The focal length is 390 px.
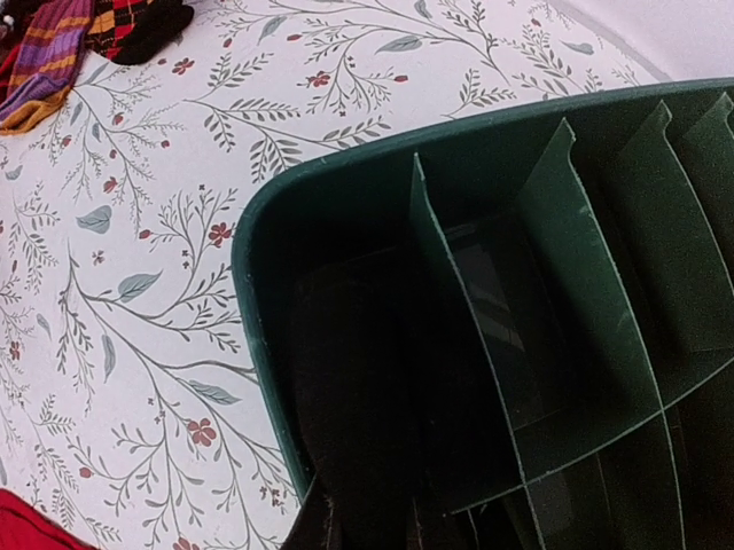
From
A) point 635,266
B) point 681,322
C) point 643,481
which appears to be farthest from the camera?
point 635,266

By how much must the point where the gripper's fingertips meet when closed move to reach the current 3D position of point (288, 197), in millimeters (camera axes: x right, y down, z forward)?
(-26, -75, 25)

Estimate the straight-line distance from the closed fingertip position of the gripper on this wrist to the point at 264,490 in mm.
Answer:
109

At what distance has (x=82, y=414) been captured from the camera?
18.0 centimetres

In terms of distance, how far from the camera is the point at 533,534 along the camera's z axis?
0.355ft

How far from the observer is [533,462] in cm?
11.9

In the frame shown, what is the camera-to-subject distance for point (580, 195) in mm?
127

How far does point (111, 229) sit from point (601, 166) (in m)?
0.285

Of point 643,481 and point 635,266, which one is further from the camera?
point 635,266

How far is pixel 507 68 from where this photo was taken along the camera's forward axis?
0.222 m

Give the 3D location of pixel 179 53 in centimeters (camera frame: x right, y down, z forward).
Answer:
(-14.2, -16.4, 23.8)

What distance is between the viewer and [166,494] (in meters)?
0.169

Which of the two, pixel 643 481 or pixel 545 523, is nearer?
pixel 643 481

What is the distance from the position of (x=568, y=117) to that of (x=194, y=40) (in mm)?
265

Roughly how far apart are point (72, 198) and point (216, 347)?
0.157 metres

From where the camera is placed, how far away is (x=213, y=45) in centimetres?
23.7

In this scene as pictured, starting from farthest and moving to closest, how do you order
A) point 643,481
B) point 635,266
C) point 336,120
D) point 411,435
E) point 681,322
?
point 336,120, point 635,266, point 681,322, point 643,481, point 411,435

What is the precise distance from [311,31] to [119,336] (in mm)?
233

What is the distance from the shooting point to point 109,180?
0.703 feet

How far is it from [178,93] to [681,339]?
1.109ft

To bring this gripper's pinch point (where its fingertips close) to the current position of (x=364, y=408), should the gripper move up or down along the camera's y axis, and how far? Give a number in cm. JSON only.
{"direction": "up", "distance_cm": 2.4}

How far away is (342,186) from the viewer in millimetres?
125

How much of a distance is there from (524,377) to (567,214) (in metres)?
0.081

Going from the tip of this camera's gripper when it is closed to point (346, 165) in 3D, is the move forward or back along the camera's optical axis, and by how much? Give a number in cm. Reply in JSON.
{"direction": "forward", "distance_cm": 2.2}

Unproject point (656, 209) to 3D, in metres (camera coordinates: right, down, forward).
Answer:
(0.138, -0.030, 0.151)

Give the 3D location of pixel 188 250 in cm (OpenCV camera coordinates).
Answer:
(-9.9, -1.2, 20.0)

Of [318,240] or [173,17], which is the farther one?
[173,17]
